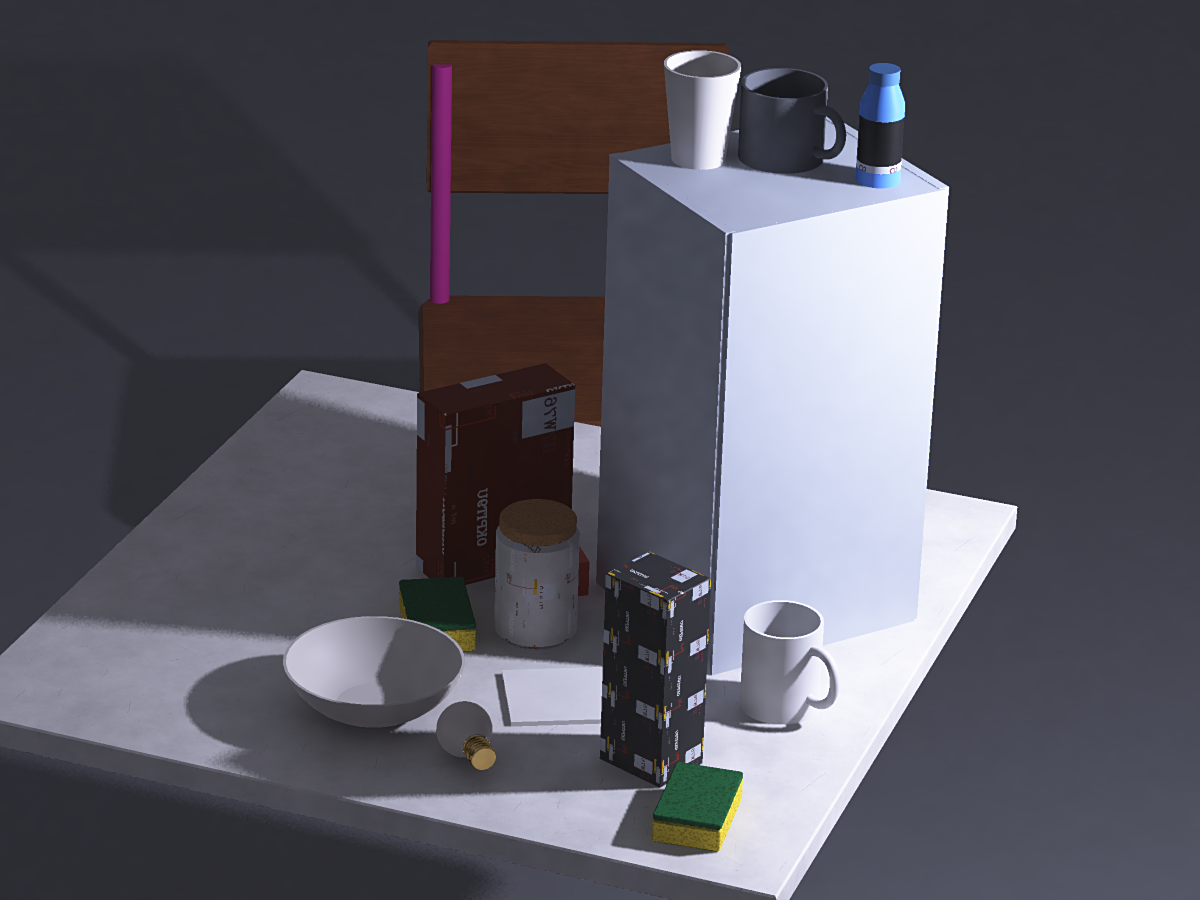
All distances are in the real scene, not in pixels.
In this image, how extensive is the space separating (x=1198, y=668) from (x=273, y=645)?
6.765 feet

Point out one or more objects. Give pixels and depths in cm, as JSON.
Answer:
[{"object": "bowl", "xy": [373, 669], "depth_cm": 387.8}, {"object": "cup", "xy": [700, 106], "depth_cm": 379.3}]

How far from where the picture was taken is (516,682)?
387.3 centimetres

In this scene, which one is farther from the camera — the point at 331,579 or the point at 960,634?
the point at 960,634

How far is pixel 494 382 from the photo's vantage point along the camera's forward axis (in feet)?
13.220

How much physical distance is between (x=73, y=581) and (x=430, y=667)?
1984mm

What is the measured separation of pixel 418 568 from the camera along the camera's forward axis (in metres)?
4.089

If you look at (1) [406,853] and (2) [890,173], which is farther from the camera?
(1) [406,853]

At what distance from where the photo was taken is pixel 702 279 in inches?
147.56

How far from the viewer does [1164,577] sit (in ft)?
19.220

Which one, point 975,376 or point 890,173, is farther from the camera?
point 975,376

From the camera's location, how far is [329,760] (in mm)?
3739

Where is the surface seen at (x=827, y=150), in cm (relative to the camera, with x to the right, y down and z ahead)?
(22.4, -29.5, 381.7)

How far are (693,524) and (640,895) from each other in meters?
1.276

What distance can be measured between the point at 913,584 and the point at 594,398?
1.359m

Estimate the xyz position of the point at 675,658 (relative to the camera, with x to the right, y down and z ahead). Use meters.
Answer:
(0.071, 0.197, 3.659)

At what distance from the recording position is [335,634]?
3878 mm

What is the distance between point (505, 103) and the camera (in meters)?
5.446
